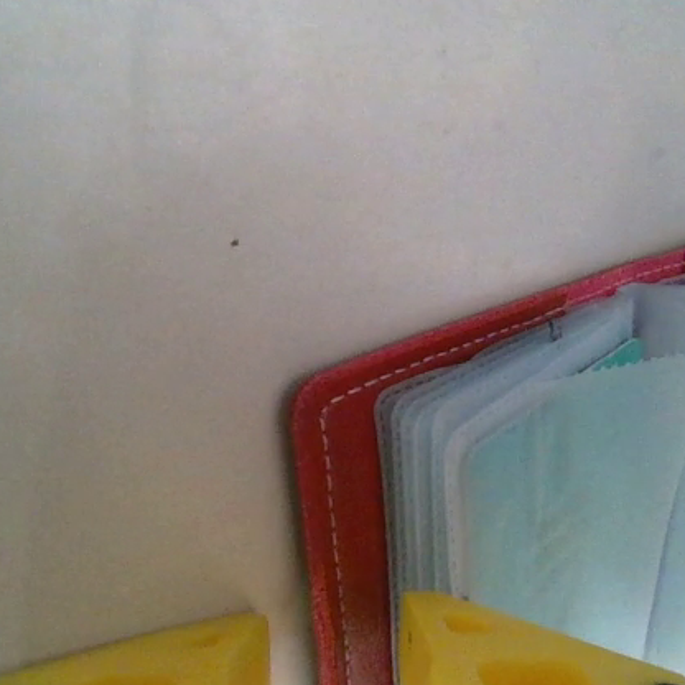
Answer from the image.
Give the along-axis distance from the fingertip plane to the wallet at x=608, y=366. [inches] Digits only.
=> 1.2
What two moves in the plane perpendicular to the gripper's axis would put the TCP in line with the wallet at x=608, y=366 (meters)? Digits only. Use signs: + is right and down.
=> 0.047, -0.028
